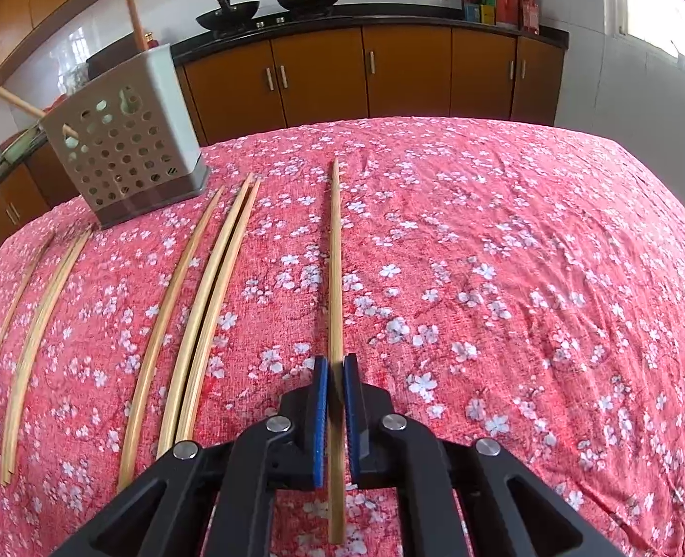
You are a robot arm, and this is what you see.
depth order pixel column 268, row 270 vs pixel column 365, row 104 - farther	pixel column 365, row 104
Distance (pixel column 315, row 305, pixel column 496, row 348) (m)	0.091
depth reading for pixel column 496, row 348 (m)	0.125
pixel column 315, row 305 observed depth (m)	0.151
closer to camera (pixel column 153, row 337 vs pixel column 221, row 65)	pixel column 153, row 337
